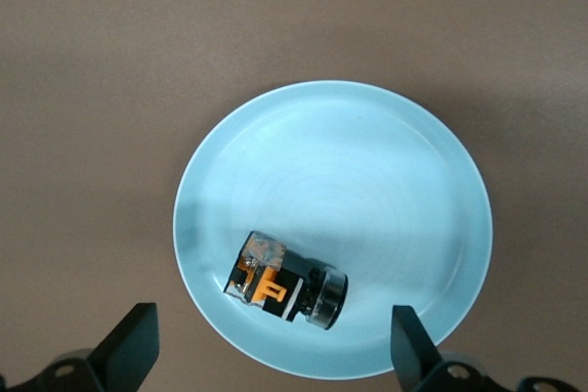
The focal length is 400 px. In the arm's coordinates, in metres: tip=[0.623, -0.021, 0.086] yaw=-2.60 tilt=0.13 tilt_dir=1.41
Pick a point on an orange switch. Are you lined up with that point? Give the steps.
Orange switch: pixel (287, 282)
Spot straight below the gripper: (290, 264)
Offset right in the picture: about -0.002 m
Offset up in the picture: about -0.008 m
Picture right, in the arm's axes = (cos(yaw), sin(yaw)) = (cos(-2.60), sin(-2.60)) = (-0.857, -0.516)
Picture up, in the arm's axes = (-sin(yaw), cos(yaw)) = (0.516, -0.857)
Move = offset right * picture right + offset up * picture up = -0.002 * (-0.857, -0.516) + (-0.008) * (0.516, -0.857) = (-0.002, 0.008) m
Target = tip + move = (0.623, -0.021) + (-0.002, 0.008) = (0.621, -0.013) m
Length of the move = sqrt((-0.002)^2 + 0.008^2) = 0.008 m
Lined up (within 0.02 m)? 0.008 < 0.02, so yes
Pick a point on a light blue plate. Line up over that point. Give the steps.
Light blue plate: pixel (379, 181)
Spot straight below the gripper: (290, 264)
Offset right in the picture: about 0.051 m
Offset up in the picture: about 0.044 m
Picture right, in the arm's axes = (cos(yaw), sin(yaw)) = (cos(-2.60), sin(-2.60)) = (-0.857, -0.516)
Picture up, in the arm's axes = (-sin(yaw), cos(yaw)) = (0.516, -0.857)
Move = offset right * picture right + offset up * picture up = 0.051 * (-0.857, -0.516) + 0.044 * (0.516, -0.857) = (-0.021, -0.064) m
Target = tip + move = (0.623, -0.021) + (-0.021, -0.064) = (0.602, -0.085) m
Length of the move = sqrt((-0.021)^2 + (-0.064)^2) = 0.067 m
Already lined up (within 0.02 m)? 0.067 >= 0.02, so no
